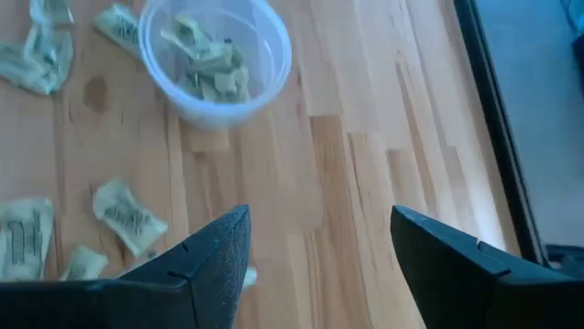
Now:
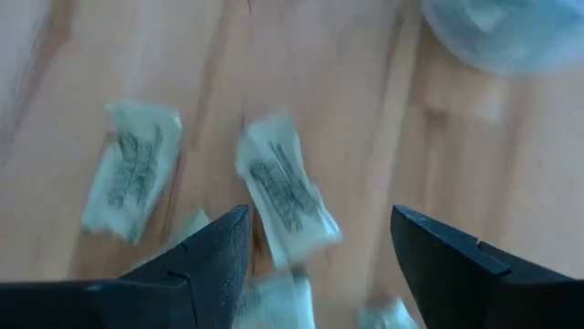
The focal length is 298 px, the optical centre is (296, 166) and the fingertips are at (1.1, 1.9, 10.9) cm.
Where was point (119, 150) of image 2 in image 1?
[10, 232]
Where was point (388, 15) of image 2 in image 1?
[158, 112]
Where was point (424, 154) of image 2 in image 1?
[199, 176]
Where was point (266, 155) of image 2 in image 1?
[112, 203]
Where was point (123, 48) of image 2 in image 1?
out of view
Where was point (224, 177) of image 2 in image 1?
[89, 223]
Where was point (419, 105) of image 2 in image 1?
[189, 151]
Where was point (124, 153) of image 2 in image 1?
[13, 232]
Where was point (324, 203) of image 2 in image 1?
[154, 216]
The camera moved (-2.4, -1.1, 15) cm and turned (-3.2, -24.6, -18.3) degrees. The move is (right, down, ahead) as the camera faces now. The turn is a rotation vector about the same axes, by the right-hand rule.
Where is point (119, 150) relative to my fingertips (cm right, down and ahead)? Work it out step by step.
In image 1: (10, 232)
Lens distortion: small
With the camera's turn undone = (10, 232) rotated by (3.2, 24.6, 18.3) degrees = (189, 148)
Parallax in x = 189 - 119 = 70 px
Pixels from centre = 189 - 296 = -107 px
Depth = (focal length * move right - pixels from centre * move ahead) / parallax = (298 * (-2.4) - (-107) * 15) / 70 = (-715.2 - (-1605)) / 70 = 889.8 / 70 = 12.7 cm
Right of the camera = (x - centre x) * depth / focal length = (119 - 296) * 12.7 / 298 = -7.5 cm
Down from the camera = (y - centre y) * depth / focal length = (150 - 166) * 12.7 / 298 = -0.7 cm
From the fingertips = (right, down, depth) - fingertips = (-7.5, -0.7, 12.7) - (1.1, 1.9, 10.9) = (-8.6, -2.6, 1.8) cm
Would closing now pinch that exact spot? no
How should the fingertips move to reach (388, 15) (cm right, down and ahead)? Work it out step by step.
In image 1: (158, 112)
Lens distortion: small
With the camera's turn undone = (158, 112) rotated by (3.2, 24.6, 18.3) degrees = (316, 81)
Parallax in x = 316 - 388 = -72 px
Pixels from centre = 316 - 296 = 20 px
Depth = (focal length * move right - pixels from centre * move ahead) / parallax = (298 * (-2.4) - 20 * 15) / (-72) = (-715.2 - 300) / (-72) = -1015.2 / (-72) = 14.1 cm
Right of the camera = (x - centre x) * depth / focal length = (388 - 296) * 14.1 / 298 = 4.4 cm
Down from the camera = (y - centre y) * depth / focal length = (15 - 166) * 14.1 / 298 = -7.1 cm
From the fingertips = (right, down, depth) - fingertips = (4.4, -7.1, 14.1) - (1.1, 1.9, 10.9) = (3.3, -9.0, 3.2) cm
Would closing now pinch that exact spot? no
